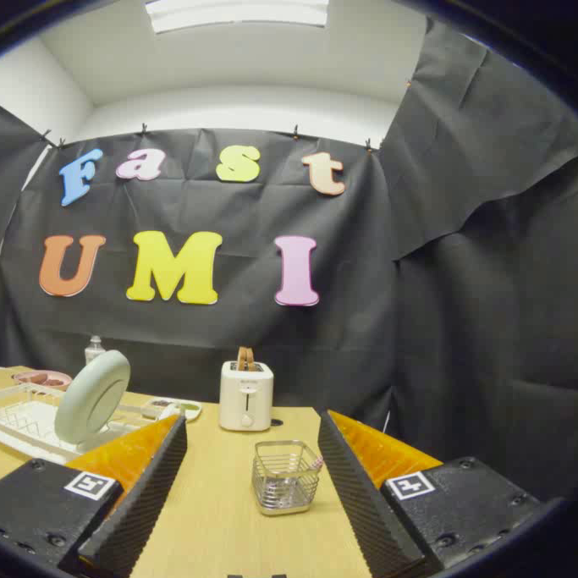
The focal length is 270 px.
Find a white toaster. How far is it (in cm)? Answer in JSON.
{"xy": [246, 386], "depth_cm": 59.4}
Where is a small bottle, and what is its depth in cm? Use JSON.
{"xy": [92, 348], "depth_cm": 67.2}
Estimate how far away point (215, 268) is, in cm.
98.6
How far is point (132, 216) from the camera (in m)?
0.97
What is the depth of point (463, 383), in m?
0.55
